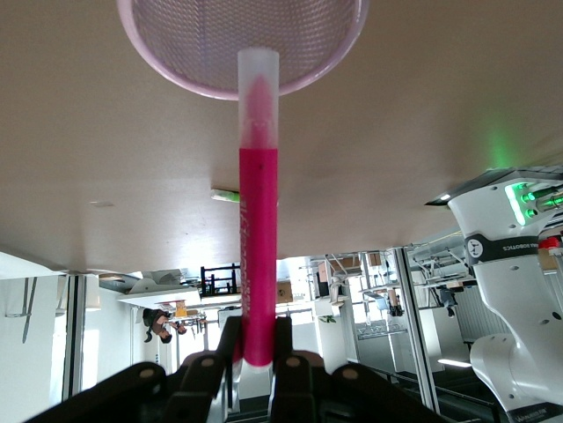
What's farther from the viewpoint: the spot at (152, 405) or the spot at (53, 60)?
spot at (53, 60)
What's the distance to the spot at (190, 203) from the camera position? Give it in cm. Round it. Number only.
58
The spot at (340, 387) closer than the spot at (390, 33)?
yes
